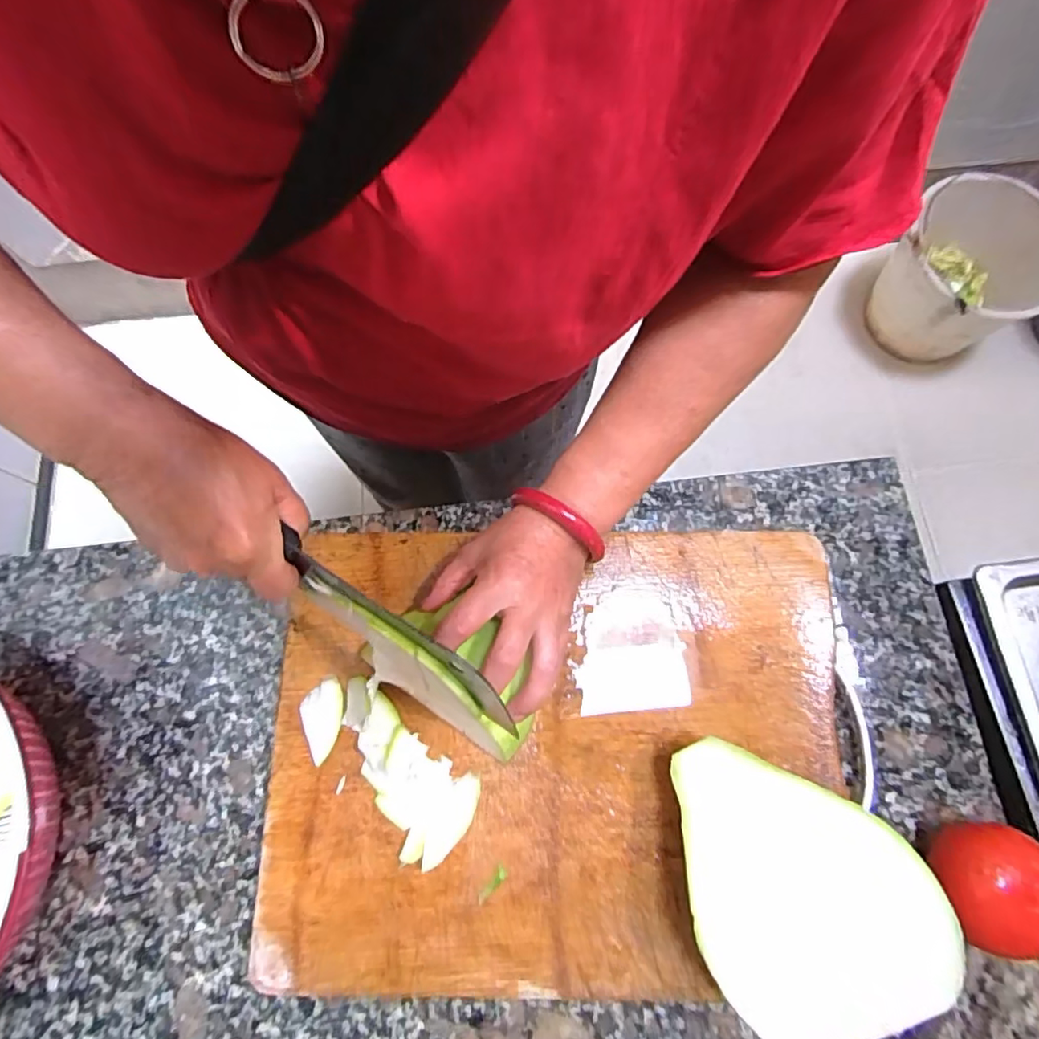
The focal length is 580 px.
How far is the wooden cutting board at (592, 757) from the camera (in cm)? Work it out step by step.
Edges: (267, 781), (846, 781)
Actual span: about 40.6 cm
Span in the image = 846 - 267 = 579 px
Depth = focal length * actual span / span in the image = 580 * 40.6 / 579 = 40.7 cm
